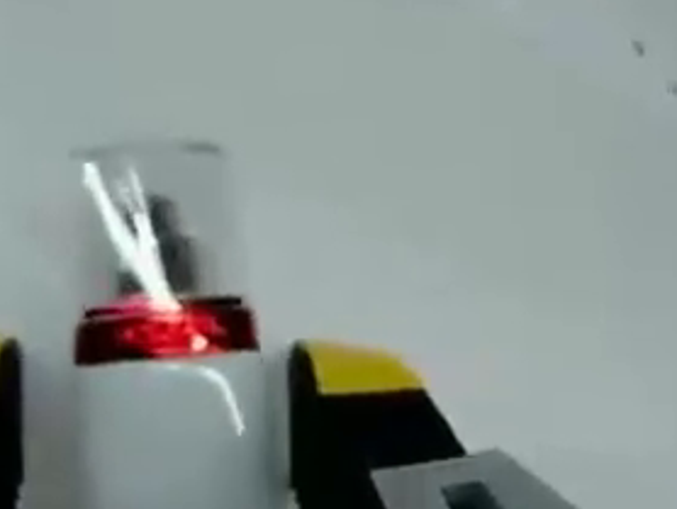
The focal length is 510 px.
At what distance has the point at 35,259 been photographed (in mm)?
122

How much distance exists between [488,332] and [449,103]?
0.282ft

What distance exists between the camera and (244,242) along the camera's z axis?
144mm

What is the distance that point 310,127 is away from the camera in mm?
165

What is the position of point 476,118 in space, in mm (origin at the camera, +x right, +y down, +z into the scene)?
(55, -48, 192)

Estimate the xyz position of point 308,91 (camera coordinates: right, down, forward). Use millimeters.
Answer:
(-9, -55, 170)

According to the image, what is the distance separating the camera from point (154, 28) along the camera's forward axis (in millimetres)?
160

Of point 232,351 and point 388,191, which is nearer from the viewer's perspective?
point 232,351

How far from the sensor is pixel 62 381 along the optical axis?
0.115 metres

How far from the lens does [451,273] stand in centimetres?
16.3

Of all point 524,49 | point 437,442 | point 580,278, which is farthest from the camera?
point 524,49

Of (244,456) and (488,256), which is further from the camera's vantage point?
(488,256)

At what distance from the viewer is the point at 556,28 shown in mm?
241

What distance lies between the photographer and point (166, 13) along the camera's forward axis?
0.538 ft

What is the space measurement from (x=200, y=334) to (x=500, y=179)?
0.429 feet

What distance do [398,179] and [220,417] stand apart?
102 mm

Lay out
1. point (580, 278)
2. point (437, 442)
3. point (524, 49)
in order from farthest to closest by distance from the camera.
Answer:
1. point (524, 49)
2. point (580, 278)
3. point (437, 442)

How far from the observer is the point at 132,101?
14.8 cm

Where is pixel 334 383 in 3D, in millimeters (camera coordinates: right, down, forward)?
(1, 25, 99)

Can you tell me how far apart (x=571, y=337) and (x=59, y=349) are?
0.163 metres

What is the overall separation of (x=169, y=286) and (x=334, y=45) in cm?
12.6

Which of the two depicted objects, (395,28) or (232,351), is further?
(395,28)

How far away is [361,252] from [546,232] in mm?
78
